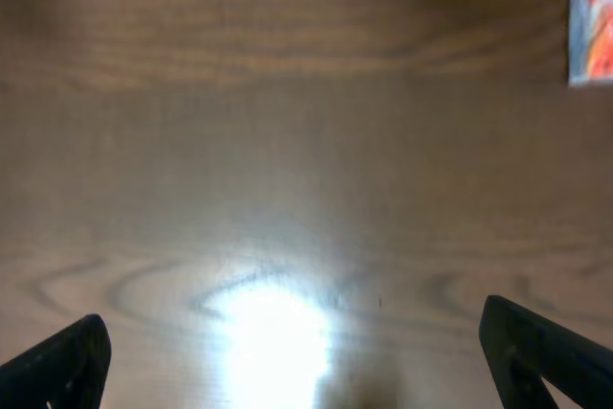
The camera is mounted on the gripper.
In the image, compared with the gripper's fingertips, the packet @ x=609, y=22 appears higher.
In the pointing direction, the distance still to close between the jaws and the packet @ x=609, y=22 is 23.8 centimeters.
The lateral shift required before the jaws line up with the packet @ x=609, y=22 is 24.4 centimeters to the right.
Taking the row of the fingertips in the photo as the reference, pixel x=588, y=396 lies below it.
